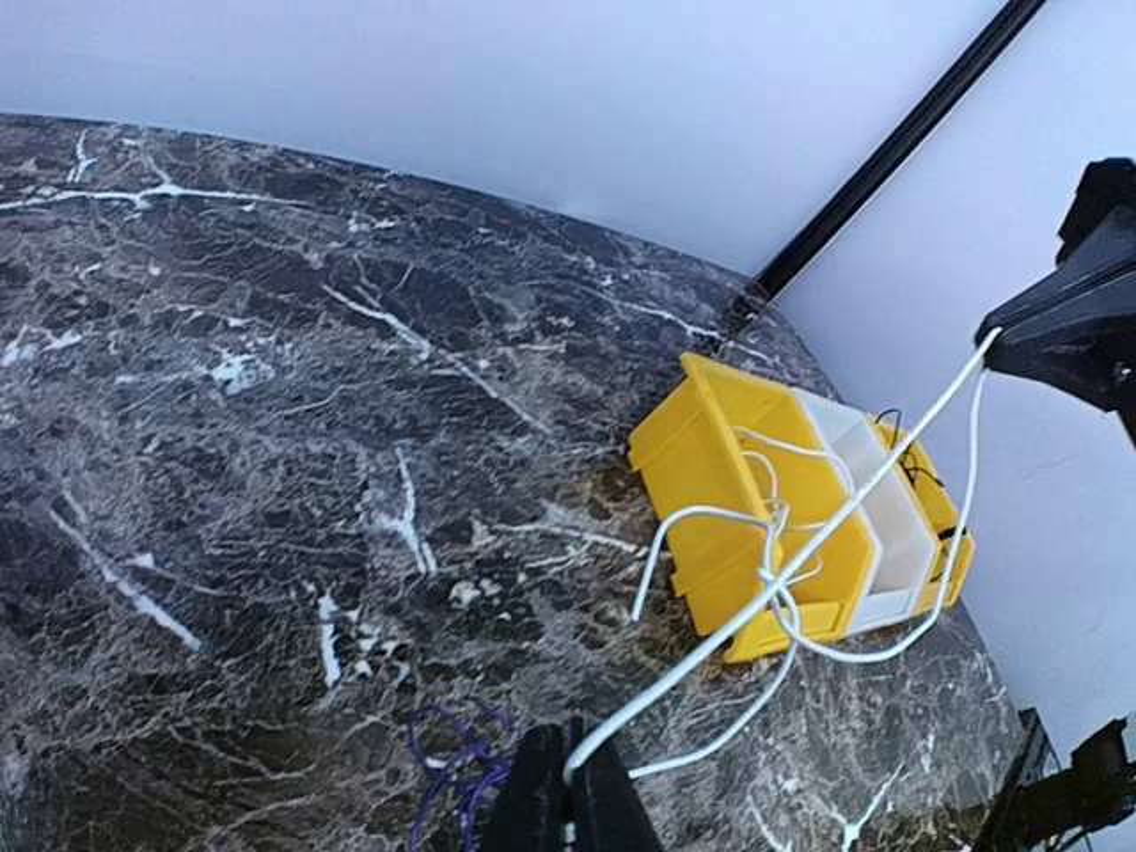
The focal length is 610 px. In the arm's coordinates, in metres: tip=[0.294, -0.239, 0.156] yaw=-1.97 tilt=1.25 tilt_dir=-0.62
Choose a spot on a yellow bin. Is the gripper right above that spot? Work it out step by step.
Yellow bin: at (687, 448)
Where the gripper would land: (348, 819)
Gap right in the picture ≈ 0.153 m
Gap up in the picture ≈ 0.218 m
Picture right, in the arm's axes = (cos(yaw), sin(yaw)) = (cos(-1.97), sin(-1.97)) = (-0.389, -0.921)
Picture up, in the arm's axes = (-sin(yaw), cos(yaw)) = (0.921, -0.389)
Move = gap right × picture right + gap up × picture up = 0.153 × (-0.389, -0.921) + 0.218 × (0.921, -0.389) = (0.141, -0.226) m
New position = tip + move = (0.294, -0.239) + (0.141, -0.226) = (0.435, -0.465) m
Distance to move = √(0.141² + (-0.226)²) = 0.266 m
Lined up (within 0.02 m)? 0.266 ≥ 0.02, so no
